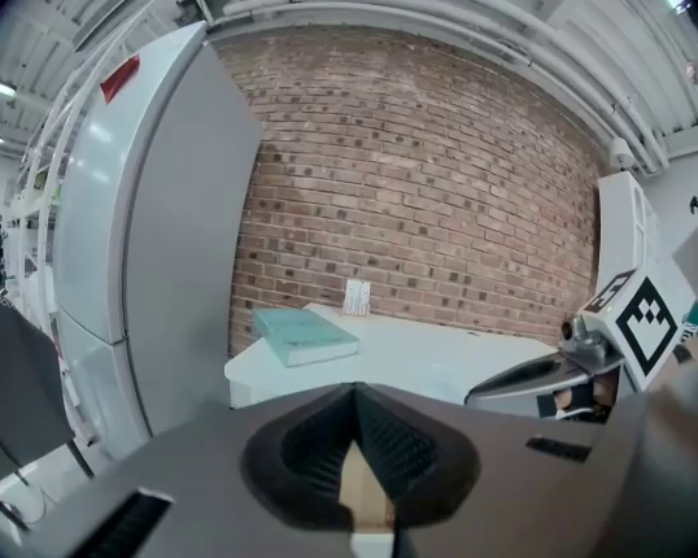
Along the camera's viewing axis, the spot at pixel <441, 186> is 0.798 m out.
The distance between the lens and the spot at pixel <286, 226> is 0.819 m.
The depth gap between the spot at pixel <491, 395> and the farther spot at pixel <258, 138> is 0.581 m.
The depth of the spot at pixel <418, 275> is 0.824 m.
The estimated depth of the spot at pixel <314, 341> from the camera is 0.347 m.
The spot at pixel <247, 242> is at a depth of 0.823 m.
